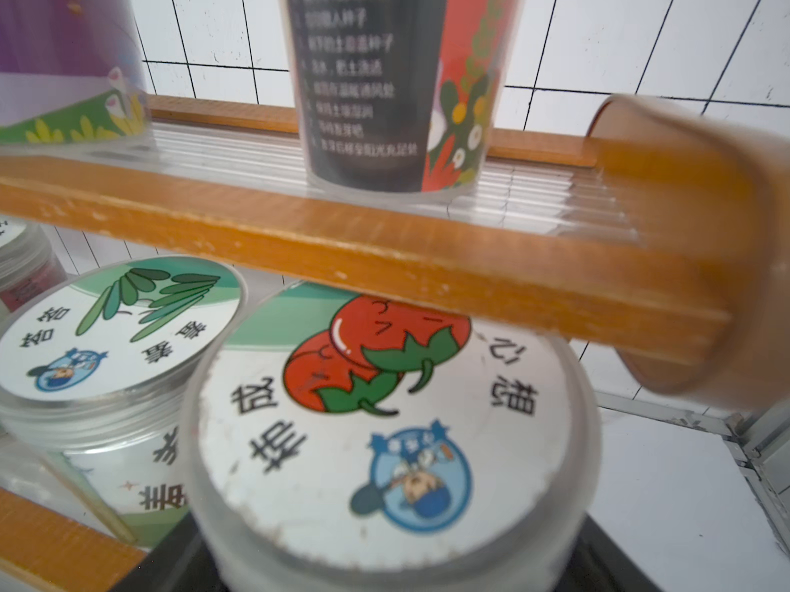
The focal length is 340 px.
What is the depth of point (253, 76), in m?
0.34
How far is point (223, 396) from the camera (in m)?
0.06
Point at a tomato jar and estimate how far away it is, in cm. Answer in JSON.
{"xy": [398, 61], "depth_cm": 6.7}
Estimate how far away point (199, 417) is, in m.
0.06
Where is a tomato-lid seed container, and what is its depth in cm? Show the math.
Position in the image: (391, 438)
Edges: (181, 438), (599, 436)
Size in the image = √((599 − 181)² + (438 − 436)²) = 418 px
Real size ≈ 7.4 cm
Distance from the camera = focal length × real size / size in the image = 340 × 7.4 / 418 = 6.0 cm
